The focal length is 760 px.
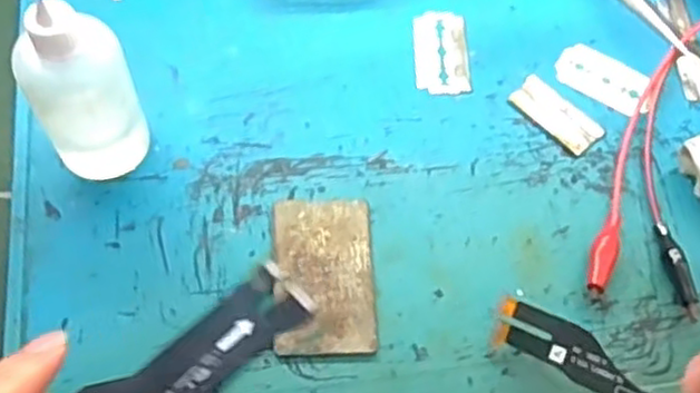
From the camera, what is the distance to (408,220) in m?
0.297

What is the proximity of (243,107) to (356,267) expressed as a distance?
8.4cm

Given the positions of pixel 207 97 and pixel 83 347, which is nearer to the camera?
pixel 83 347

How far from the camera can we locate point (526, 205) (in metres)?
0.304

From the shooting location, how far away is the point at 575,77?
13.00 inches

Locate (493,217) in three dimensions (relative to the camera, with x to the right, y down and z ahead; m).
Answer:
(0.056, 0.008, 0.300)

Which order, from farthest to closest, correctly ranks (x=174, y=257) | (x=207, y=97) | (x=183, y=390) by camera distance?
(x=207, y=97), (x=174, y=257), (x=183, y=390)

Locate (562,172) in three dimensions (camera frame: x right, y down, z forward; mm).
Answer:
(86, -10, 310)

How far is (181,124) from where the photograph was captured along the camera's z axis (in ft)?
1.011

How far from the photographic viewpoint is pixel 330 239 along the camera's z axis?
0.945 feet

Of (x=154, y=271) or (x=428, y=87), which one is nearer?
(x=154, y=271)

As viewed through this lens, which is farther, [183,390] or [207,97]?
[207,97]

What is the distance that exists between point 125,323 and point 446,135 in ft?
0.477

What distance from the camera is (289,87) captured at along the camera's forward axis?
1.048ft

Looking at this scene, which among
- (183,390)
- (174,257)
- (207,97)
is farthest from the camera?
(207,97)

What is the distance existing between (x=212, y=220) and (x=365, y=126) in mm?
74

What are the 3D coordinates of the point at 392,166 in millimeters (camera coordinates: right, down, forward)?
(17, -12, 307)

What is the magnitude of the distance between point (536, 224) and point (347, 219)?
75 millimetres

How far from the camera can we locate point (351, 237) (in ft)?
0.949

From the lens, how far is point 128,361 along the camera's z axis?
26.7cm

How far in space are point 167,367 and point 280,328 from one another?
0.134ft

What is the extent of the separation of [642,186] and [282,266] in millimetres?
148

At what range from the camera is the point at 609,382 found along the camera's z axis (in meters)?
0.241
